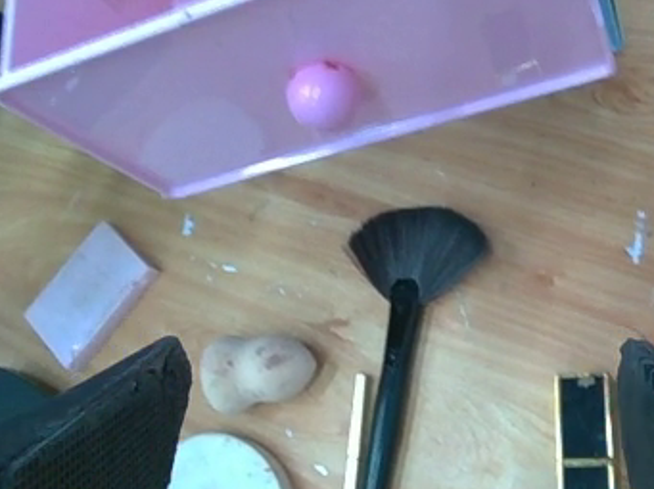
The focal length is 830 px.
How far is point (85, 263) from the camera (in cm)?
47.7
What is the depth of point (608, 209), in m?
0.390
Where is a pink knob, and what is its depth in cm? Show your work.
Location: (323, 89)
Opposite edges: (286, 95), (359, 95)
Size in pixels = 359 − 286 = 73 px
Physical size ≈ 1.9 cm
Distance = focal length × physical size / size in pixels = 830 × 1.9 / 73 = 21.6 cm
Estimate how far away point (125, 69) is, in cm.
20.7
